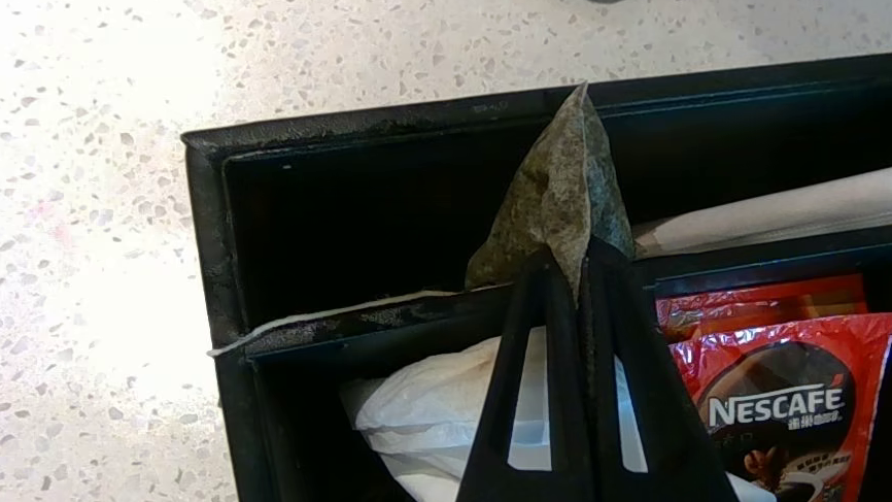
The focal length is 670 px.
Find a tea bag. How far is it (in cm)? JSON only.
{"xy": [560, 207], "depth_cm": 12.4}
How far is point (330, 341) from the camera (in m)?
0.124
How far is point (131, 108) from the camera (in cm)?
21.9
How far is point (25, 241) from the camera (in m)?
0.199
